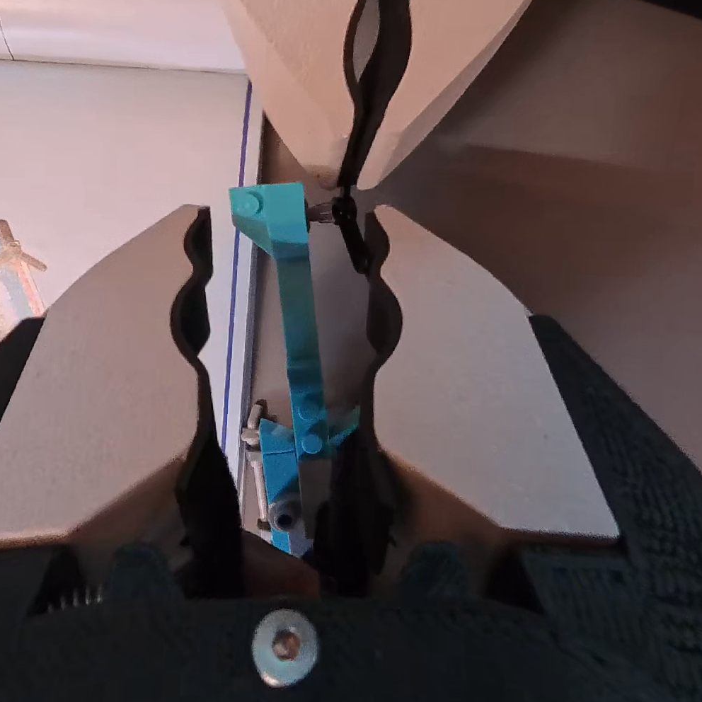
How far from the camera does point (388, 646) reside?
55 millimetres

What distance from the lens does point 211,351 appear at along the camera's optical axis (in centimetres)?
17.1

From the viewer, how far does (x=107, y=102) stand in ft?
0.493

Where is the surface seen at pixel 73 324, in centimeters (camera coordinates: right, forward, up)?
(-4.5, 8.7, 0.5)

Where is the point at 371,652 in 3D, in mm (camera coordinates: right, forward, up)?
(1, 55, -25)

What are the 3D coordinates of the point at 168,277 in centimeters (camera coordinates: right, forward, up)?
(-3.3, 9.7, 1.4)

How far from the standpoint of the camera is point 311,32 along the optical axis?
88mm

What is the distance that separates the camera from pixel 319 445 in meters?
0.132

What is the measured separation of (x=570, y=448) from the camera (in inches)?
3.06

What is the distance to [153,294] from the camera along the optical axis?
94 millimetres

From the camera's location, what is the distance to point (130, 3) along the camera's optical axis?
0.471 ft

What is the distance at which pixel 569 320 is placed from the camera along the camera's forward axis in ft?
0.589
